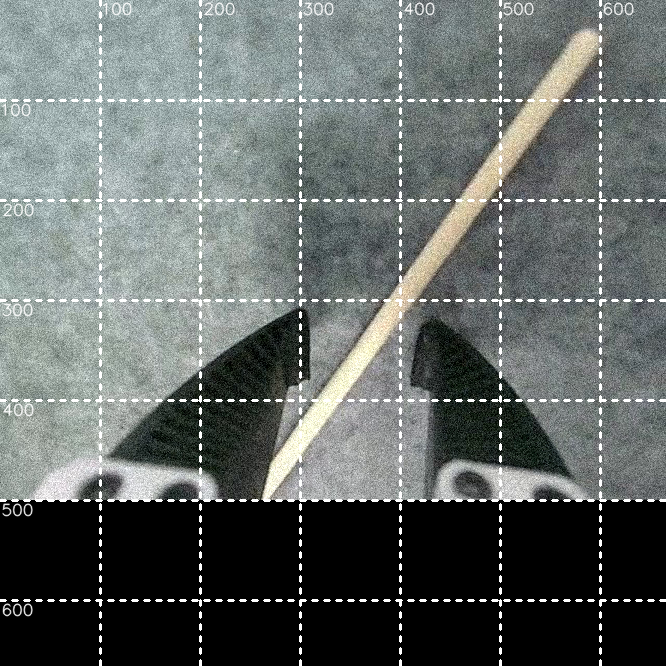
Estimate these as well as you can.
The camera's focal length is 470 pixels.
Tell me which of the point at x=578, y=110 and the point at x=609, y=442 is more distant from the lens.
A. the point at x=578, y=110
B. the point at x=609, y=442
B. the point at x=609, y=442
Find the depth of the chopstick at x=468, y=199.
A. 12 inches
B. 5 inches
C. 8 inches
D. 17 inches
B. 5 inches
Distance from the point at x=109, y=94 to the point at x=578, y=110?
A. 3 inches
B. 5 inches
B. 5 inches
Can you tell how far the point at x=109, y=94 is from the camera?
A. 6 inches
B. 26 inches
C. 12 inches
A. 6 inches
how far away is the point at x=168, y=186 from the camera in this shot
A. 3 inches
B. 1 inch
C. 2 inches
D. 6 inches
D. 6 inches
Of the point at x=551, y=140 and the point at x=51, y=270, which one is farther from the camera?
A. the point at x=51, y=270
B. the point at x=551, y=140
A. the point at x=51, y=270
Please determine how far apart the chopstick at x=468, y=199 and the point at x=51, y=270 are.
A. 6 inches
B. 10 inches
A. 6 inches
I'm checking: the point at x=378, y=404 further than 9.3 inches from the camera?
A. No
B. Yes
A. No
